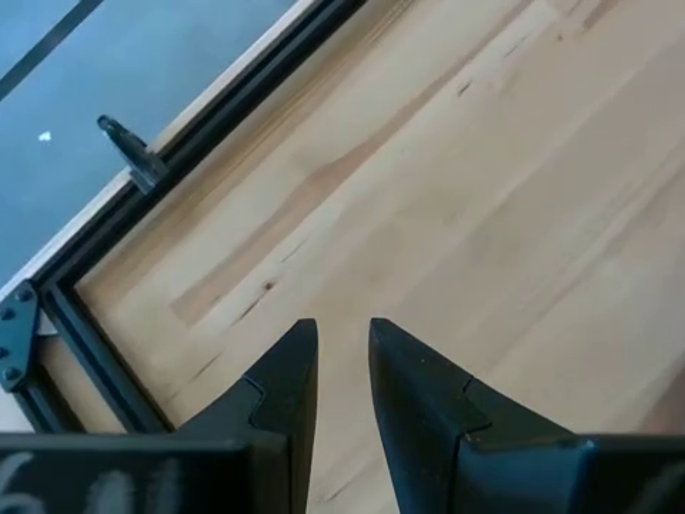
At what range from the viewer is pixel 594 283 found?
0.988ft

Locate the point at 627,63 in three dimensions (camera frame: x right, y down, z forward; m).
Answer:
(0.193, -0.132, 0.329)

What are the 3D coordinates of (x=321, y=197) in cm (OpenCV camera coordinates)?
(-1.6, -4.3, 33.7)

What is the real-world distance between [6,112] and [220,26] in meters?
0.801

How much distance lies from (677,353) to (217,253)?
30.2 cm

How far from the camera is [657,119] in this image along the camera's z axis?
1.043 ft

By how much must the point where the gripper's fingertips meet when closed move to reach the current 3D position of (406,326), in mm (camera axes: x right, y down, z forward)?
(40, 26, 201)

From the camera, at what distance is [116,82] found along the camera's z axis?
1438 mm

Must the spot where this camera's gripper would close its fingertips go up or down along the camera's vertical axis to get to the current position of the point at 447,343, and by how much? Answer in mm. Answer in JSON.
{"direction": "down", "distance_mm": 36}

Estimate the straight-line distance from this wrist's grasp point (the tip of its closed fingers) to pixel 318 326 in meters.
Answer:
0.211

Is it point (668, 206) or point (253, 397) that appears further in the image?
point (668, 206)

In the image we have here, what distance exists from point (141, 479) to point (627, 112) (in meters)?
0.370

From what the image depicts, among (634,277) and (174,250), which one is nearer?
(634,277)

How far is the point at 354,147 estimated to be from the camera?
342 mm

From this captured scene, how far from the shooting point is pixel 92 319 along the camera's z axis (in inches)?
13.19

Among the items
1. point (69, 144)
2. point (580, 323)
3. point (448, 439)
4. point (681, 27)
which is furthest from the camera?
point (69, 144)

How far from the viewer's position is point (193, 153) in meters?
0.349

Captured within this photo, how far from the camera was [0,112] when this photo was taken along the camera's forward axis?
148.8 centimetres

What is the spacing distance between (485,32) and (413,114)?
8.2 centimetres

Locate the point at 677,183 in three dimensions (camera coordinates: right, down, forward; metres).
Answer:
(0.211, -0.046, 0.308)

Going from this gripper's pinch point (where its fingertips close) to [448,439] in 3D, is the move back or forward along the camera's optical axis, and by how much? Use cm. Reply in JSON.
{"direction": "back", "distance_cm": 4.7}

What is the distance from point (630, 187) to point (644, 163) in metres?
0.019

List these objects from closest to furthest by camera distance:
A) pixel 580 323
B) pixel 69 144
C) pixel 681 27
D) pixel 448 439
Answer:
pixel 448 439 < pixel 580 323 < pixel 681 27 < pixel 69 144

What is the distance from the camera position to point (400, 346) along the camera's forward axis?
0.296ft

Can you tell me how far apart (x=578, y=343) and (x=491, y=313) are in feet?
0.175

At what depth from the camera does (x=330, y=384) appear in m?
0.309

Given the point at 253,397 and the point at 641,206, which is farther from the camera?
the point at 641,206
